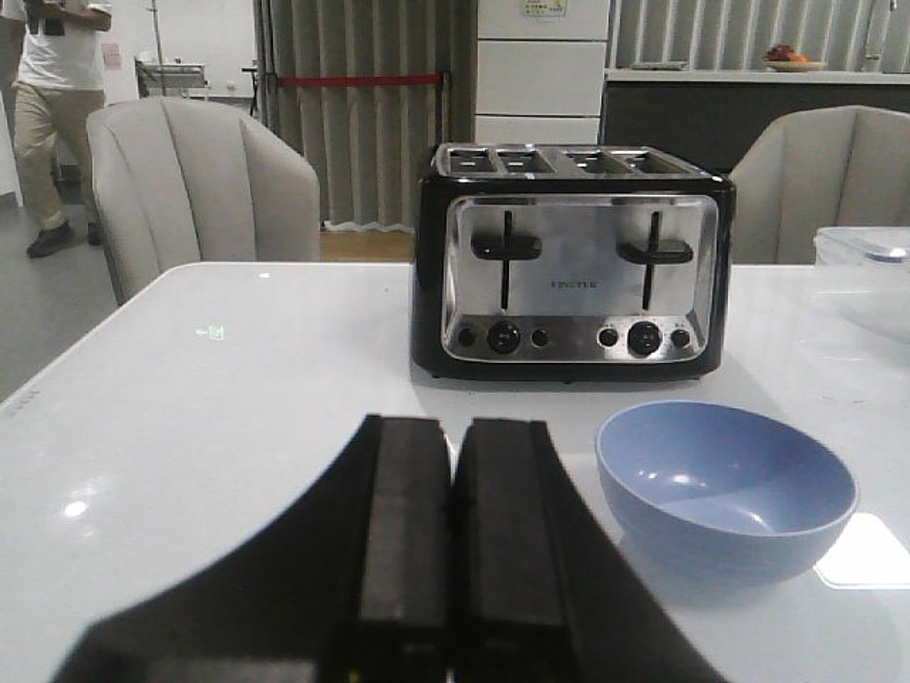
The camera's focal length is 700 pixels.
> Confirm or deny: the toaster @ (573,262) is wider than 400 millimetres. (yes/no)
No.
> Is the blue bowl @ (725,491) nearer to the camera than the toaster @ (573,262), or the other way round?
The blue bowl.
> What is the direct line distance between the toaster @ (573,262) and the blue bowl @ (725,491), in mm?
204 millimetres.
